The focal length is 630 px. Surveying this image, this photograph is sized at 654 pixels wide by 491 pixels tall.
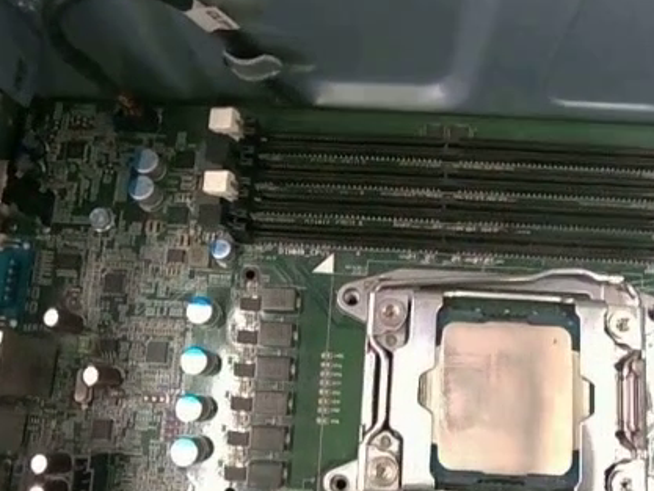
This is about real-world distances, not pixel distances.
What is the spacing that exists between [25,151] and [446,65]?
0.137 m

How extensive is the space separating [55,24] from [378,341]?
120 mm

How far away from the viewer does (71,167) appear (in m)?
0.214

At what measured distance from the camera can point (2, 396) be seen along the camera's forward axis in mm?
176

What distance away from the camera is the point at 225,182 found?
0.186m

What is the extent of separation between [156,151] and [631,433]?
0.172 metres

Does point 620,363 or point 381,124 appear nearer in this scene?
point 620,363

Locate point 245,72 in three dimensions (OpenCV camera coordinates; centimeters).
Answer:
(-2.4, -5.2, 19.5)

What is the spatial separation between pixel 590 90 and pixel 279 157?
9.9 cm

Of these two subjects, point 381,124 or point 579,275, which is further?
point 381,124

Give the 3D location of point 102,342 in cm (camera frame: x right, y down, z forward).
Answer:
(-6.8, 3.0, 19.6)

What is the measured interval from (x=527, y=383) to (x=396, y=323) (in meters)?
0.042

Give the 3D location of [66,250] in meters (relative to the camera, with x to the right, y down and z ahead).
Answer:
(-0.082, 0.002, 0.206)

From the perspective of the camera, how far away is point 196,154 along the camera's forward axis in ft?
0.691

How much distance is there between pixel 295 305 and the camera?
191 millimetres

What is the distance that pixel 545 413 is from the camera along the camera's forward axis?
17.0 cm

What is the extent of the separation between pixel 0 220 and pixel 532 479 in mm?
179

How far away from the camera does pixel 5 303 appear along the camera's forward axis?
19.8cm

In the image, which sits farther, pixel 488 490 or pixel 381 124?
pixel 381 124

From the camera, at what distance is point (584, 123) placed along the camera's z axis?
19.9 cm

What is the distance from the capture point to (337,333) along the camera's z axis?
0.622 ft
